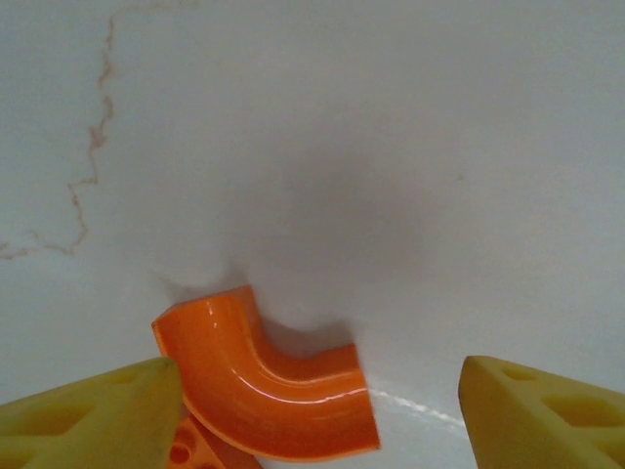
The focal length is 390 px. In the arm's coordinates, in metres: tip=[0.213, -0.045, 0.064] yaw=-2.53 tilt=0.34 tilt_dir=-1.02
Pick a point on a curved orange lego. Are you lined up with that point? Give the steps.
Curved orange lego: pixel (264, 381)
Spot straight below the gripper: (316, 313)
Offset right in the image ≈ -0.018 m
Offset up in the image ≈ -0.019 m
Image right, in the arm's axes = (cos(yaw), sin(yaw)) = (cos(-2.53), sin(-2.53)) = (-0.819, -0.574)
Image up, in the arm's axes = (-sin(yaw), cos(yaw)) = (0.574, -0.819)
Move = offset right × image right + offset up × image up = -0.018 × (-0.819, -0.574) + (-0.019) × (0.574, -0.819) = (0.004, 0.026) m
New position = tip + move = (0.213, -0.045) + (0.004, 0.026) = (0.217, -0.019) m
Length of the move = √(0.004² + 0.026²) = 0.026 m
Lined up (within 0.02 m)? 0.026 ≥ 0.02, so no
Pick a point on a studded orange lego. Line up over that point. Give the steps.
Studded orange lego: pixel (186, 451)
Spot straight below the gripper: (316, 313)
Offset right in the image ≈ -0.046 m
Offset up in the image ≈ -0.042 m
Image right, in the arm's axes = (cos(yaw), sin(yaw)) = (cos(-2.53), sin(-2.53)) = (-0.819, -0.574)
Image up, in the arm's axes = (-sin(yaw), cos(yaw)) = (0.574, -0.819)
Move = offset right × image right + offset up × image up = -0.046 × (-0.819, -0.574) + (-0.042) × (0.574, -0.819) = (0.014, 0.061) m
New position = tip + move = (0.213, -0.045) + (0.014, 0.061) = (0.227, 0.016) m
Length of the move = √(0.014² + 0.061²) = 0.063 m
Lined up to begin with (within 0.02 m)? 0.063 ≥ 0.02, so no
